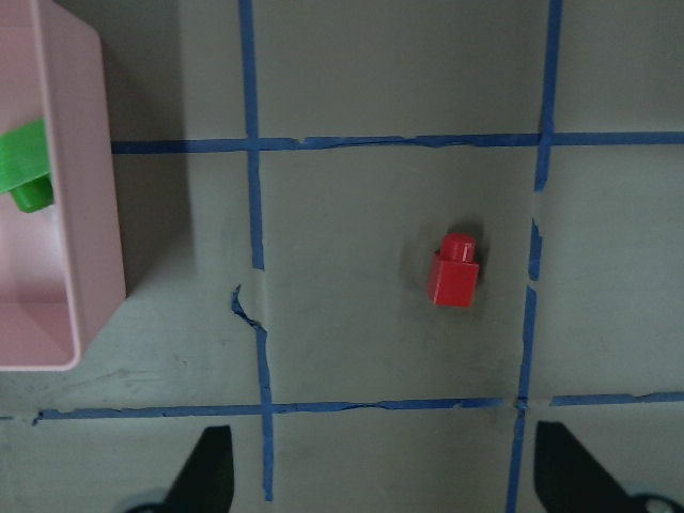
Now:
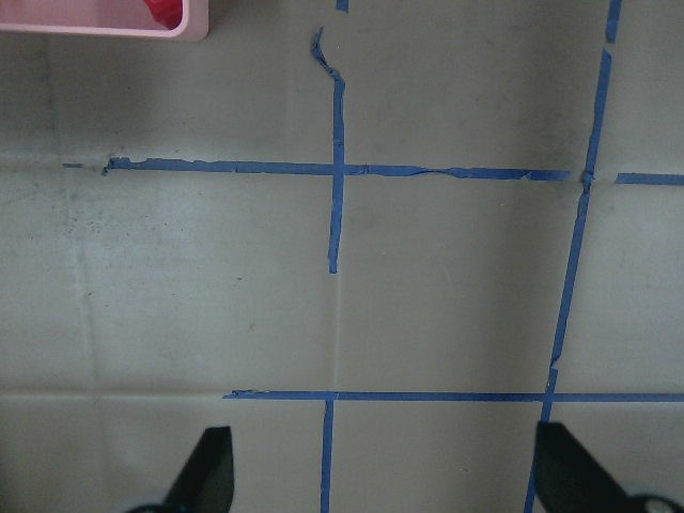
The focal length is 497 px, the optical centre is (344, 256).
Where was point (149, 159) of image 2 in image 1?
[78, 410]
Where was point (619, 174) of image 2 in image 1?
[554, 398]
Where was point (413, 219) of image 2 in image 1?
[346, 449]
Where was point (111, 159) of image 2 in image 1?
[41, 412]
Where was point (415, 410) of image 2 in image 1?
out of view
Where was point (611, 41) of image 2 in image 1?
[535, 278]
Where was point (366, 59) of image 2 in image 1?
[286, 310]
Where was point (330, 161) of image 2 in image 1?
[258, 402]
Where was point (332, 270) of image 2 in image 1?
[268, 499]
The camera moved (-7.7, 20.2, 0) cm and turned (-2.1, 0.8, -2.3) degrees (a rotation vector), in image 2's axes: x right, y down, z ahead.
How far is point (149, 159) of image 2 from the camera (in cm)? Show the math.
Same point in image 1: (78, 410)
Lens distortion: small
With the camera's turn undone = (78, 410) rotated by (2.1, -0.8, 2.3) degrees = (66, 380)
Disparity in y = 380 - 159 = 221 px
Pixels from centre = 380 - 256 = 124 px
Depth = (focal length * move down - pixels from centre * move ahead) / disparity = (497 * 20.2 - 124 * 0) / 221 = (10039.4 - 0) / 221 = 10039.4 / 221 = 45.4 cm
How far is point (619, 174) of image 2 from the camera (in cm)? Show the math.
Same point in image 1: (554, 398)
Lens distortion: small
With the camera's turn undone = (554, 398) rotated by (2.1, -0.8, 2.3) degrees = (538, 386)
Disparity in y = 386 - 174 = 212 px
Pixels from centre = 386 - 256 = 130 px
Depth = (focal length * move down - pixels from centre * move ahead) / disparity = (497 * 20.2 - 130 * 0) / 212 = (10039.4 - 0) / 212 = 10039.4 / 212 = 47.4 cm
